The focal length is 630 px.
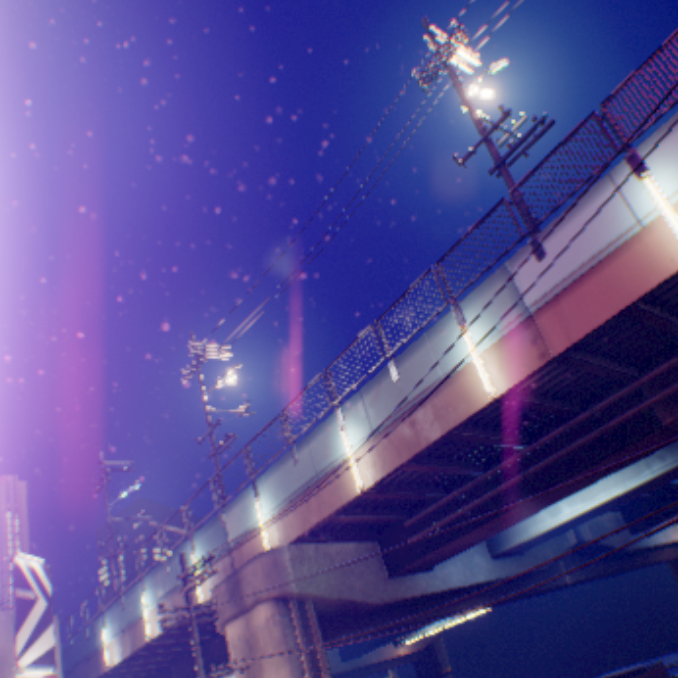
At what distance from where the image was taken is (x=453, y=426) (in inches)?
572

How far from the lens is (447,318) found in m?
15.1

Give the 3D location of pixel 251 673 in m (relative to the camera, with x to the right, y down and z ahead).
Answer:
(-2.54, 10.10, 18.62)

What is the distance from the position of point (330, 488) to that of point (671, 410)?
366 inches

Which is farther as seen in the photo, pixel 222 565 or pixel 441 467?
pixel 222 565

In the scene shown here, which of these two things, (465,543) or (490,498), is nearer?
(490,498)

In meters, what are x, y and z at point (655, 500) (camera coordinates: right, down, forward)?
(15.81, 8.07, 29.54)

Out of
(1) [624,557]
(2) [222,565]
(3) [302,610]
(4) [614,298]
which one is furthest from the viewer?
(1) [624,557]

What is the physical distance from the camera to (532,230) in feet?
43.5

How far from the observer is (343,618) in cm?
2021

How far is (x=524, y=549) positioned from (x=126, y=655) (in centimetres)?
1810

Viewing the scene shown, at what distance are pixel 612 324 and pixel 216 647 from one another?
2440 cm

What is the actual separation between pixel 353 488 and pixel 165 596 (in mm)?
12854

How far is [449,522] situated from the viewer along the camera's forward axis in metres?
18.6

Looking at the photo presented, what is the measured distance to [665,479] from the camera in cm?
2000

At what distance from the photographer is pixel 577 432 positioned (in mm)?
15646

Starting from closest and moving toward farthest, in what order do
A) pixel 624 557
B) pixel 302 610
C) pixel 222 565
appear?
1. pixel 302 610
2. pixel 222 565
3. pixel 624 557

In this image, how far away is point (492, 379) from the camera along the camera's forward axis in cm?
1379

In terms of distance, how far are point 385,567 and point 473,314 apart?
1035 centimetres

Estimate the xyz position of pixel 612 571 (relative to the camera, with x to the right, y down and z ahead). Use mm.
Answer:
(13980, 11834, 30193)

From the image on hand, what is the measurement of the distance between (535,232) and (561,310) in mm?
2325

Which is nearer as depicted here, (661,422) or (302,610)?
(661,422)

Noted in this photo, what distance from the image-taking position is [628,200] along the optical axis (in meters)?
11.7
